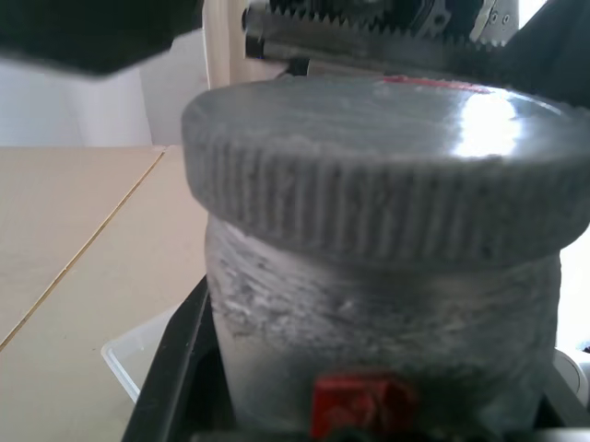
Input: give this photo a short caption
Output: close-up of a lidded container by a gripper
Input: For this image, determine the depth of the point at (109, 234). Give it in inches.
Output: 16.6 inches
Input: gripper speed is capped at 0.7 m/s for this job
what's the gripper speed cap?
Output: the gripper speed is capped at 0.7 m/s.
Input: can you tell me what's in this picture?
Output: a close-up of a grey container with a ridged lid, with dark gripper parts around it and a light tan surface behind.
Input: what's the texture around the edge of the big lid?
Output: vertical ridges
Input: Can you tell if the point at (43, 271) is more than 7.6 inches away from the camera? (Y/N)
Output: Y
